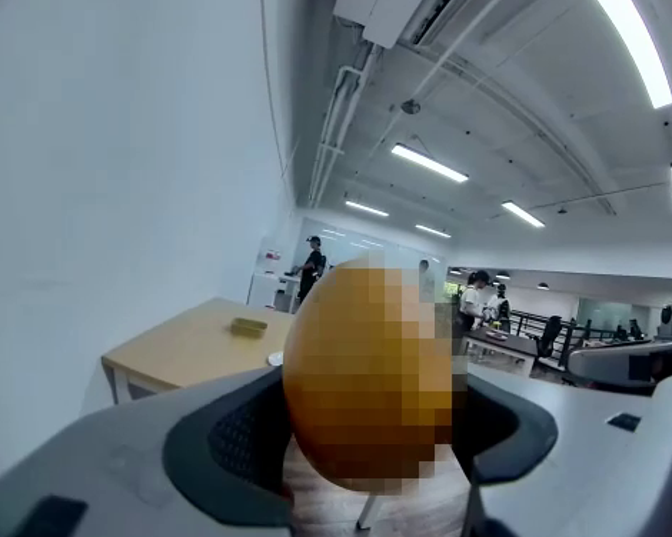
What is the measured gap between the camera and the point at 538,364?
3.01 meters

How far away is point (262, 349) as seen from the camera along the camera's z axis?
0.81 m

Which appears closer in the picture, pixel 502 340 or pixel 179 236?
pixel 179 236

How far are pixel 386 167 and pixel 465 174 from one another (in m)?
2.24

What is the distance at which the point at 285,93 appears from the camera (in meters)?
1.37

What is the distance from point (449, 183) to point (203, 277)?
4.64 meters

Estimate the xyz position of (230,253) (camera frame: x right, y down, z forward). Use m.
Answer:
(-0.749, -0.103, 1.477)

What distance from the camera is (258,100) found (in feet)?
3.28

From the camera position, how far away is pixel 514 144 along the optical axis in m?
2.15

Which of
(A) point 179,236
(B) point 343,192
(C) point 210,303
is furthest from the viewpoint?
(B) point 343,192

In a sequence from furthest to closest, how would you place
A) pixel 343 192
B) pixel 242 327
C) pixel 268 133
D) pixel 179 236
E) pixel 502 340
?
pixel 343 192
pixel 502 340
pixel 268 133
pixel 242 327
pixel 179 236

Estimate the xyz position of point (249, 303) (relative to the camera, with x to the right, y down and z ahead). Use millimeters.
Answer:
(-993, 402, 2409)

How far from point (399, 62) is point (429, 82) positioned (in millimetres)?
416

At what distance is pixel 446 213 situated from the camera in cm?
502.7

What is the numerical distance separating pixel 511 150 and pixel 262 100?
3297 millimetres

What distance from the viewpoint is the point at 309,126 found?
9.896 feet

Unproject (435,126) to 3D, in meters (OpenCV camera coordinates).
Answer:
(1.384, -2.052, 2.533)

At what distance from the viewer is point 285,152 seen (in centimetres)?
219.0

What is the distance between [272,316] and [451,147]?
138.18 inches

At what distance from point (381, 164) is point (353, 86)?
2835mm

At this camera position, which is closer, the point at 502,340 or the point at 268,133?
the point at 268,133

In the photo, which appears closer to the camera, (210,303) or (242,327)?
(242,327)

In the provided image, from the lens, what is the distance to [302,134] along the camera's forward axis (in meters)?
2.89
